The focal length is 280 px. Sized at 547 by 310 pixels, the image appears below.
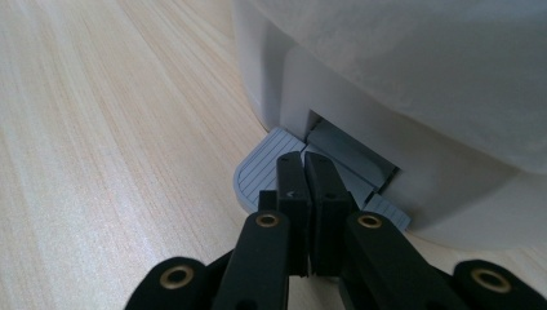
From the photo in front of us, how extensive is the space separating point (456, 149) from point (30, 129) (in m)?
0.176

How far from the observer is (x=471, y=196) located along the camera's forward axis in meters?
0.075

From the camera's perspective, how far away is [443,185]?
8.2 centimetres

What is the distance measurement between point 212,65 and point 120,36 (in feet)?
0.206

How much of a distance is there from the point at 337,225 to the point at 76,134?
132 mm

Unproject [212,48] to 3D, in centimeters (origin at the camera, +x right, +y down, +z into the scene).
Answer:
(-3.7, -6.5, 17.1)

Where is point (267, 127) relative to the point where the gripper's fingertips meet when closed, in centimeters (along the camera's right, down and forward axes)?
(-1.1, -2.0, 2.1)

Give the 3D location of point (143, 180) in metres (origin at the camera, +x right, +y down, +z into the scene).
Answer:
(-0.058, 0.011, 0.126)

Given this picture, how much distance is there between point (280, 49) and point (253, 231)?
57mm

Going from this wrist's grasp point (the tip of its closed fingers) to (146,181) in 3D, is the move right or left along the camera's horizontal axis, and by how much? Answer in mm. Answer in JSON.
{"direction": "left", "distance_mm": 65}

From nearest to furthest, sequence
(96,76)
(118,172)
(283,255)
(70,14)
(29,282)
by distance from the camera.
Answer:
1. (283,255)
2. (29,282)
3. (118,172)
4. (96,76)
5. (70,14)

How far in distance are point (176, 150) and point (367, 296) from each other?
4.09 inches

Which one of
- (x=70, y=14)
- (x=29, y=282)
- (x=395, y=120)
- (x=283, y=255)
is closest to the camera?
(x=283, y=255)

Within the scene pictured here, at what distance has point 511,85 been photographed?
0.036 metres

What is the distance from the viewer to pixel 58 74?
0.505 ft

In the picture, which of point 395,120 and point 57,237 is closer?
point 395,120

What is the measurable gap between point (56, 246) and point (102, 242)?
1.7 cm

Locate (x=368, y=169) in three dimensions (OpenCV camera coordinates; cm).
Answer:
(3.2, 0.5, 9.3)

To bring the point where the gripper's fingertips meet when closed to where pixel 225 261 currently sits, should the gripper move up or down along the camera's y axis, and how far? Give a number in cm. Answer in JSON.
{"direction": "down", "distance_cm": 1.8}

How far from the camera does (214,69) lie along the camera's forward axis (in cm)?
16.2

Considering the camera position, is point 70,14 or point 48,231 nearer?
point 48,231

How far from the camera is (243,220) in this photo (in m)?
0.119

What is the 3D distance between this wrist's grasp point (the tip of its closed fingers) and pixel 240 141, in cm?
3.8

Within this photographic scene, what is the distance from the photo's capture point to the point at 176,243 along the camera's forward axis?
0.112 meters

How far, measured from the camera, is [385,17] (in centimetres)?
3.9

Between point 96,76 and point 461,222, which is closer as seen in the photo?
point 461,222

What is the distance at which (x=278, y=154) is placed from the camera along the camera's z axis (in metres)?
0.102
